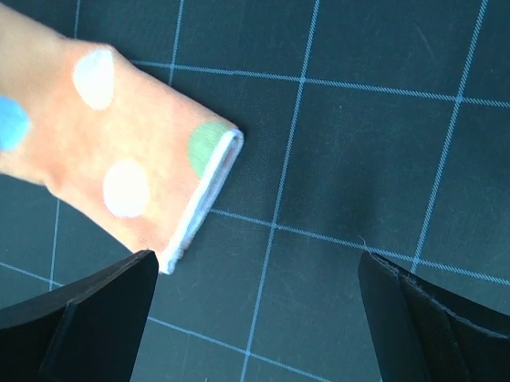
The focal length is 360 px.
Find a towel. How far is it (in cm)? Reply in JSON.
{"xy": [69, 118], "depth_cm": 29.6}
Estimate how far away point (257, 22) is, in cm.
26.3
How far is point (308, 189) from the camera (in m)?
0.263
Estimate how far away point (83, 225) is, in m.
0.333
